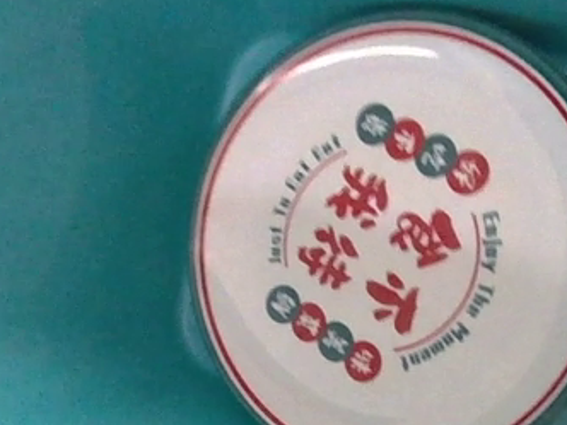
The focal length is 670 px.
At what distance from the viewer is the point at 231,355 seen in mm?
291

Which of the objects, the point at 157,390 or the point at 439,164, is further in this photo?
the point at 157,390

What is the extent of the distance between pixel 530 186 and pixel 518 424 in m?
0.083

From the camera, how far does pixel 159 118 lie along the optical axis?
1.082ft

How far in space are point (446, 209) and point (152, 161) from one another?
151 millimetres

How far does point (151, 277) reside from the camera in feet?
1.140

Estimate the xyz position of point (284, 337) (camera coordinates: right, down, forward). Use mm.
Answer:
(0, 54, 287)

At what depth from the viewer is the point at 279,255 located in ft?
0.965

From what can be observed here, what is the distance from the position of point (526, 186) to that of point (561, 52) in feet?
0.211

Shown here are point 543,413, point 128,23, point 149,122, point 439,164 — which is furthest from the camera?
point 149,122

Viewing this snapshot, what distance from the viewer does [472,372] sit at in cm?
24.0

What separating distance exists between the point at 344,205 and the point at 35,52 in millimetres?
136

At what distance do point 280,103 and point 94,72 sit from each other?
0.263 ft

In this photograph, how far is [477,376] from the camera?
0.782ft

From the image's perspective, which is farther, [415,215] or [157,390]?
[157,390]

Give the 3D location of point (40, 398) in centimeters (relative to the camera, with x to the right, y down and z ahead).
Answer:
(-9.6, 7.4, 26.1)

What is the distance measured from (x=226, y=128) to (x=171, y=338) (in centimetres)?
11.8

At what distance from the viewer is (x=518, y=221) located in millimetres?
239

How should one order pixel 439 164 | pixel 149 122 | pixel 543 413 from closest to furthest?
pixel 543 413 < pixel 439 164 < pixel 149 122

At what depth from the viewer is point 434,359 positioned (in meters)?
0.251

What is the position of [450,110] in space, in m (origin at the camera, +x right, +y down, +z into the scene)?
(0.063, -0.038, 0.255)

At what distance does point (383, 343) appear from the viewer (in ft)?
0.865

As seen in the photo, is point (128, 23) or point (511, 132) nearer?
point (511, 132)
